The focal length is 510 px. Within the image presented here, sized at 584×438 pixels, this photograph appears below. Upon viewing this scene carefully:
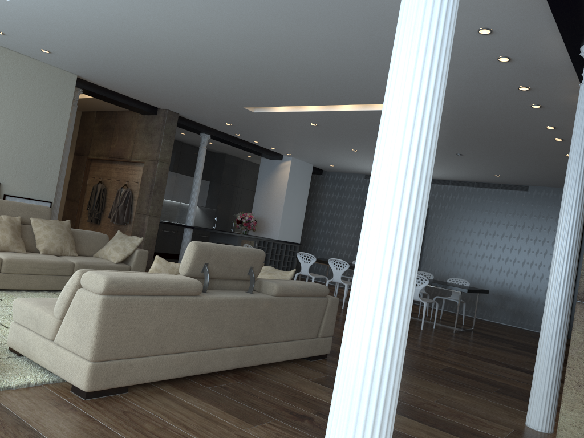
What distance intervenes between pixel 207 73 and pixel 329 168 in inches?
275

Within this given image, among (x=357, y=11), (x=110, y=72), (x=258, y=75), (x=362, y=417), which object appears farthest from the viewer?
(x=110, y=72)

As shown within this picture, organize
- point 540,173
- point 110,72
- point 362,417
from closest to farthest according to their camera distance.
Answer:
1. point 362,417
2. point 110,72
3. point 540,173

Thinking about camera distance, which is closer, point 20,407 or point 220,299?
point 20,407

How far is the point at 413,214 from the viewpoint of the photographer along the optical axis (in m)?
1.37

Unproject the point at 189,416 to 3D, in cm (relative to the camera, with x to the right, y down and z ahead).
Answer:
(-58, 111, 285)

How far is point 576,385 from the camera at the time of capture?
2.89 m

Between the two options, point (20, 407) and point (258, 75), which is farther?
point (258, 75)

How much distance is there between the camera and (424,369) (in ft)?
16.6

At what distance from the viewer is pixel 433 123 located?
1.39m

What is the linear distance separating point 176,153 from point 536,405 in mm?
10799

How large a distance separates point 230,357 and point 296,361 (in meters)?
0.99

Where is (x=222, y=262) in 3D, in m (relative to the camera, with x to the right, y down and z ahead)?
(-0.52, 0.33, 3.77)

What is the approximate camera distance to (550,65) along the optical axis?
454 centimetres

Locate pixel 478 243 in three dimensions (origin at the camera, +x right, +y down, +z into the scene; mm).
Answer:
(4153, 552, 11245)

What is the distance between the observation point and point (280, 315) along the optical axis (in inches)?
162

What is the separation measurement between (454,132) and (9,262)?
600 cm

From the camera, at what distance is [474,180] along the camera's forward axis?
445 inches

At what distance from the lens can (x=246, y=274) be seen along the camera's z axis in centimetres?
405

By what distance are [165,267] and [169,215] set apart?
10.1 m

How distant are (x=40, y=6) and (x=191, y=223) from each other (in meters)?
5.85

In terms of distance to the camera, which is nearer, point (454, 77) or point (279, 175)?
point (454, 77)

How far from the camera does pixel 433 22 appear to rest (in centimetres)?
138
